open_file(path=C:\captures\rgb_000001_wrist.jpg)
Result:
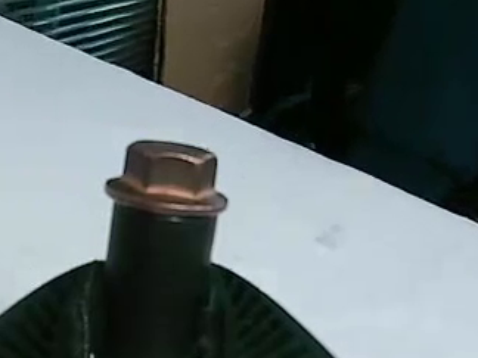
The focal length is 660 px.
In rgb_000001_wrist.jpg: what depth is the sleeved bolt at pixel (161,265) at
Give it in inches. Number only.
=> 4.3
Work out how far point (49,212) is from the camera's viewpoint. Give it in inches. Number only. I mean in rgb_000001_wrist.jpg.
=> 13.8
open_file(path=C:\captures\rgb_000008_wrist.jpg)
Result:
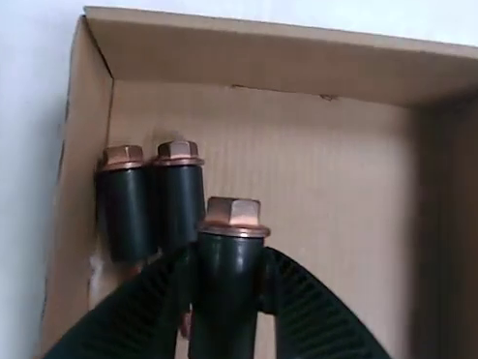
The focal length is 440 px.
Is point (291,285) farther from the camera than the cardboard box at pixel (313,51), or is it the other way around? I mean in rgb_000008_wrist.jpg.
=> cardboard box at pixel (313,51)
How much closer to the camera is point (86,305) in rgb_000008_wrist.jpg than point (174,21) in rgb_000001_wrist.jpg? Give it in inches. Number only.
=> 39.6
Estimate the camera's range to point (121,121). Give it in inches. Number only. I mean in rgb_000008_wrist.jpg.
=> 6.8
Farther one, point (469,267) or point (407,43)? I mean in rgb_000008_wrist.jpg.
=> point (469,267)
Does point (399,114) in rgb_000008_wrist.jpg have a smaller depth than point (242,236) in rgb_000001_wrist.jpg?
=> yep
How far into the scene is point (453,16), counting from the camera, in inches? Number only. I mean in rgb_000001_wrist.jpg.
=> 20.3
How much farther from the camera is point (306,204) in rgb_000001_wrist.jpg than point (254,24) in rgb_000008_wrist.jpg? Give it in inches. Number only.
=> 11.5
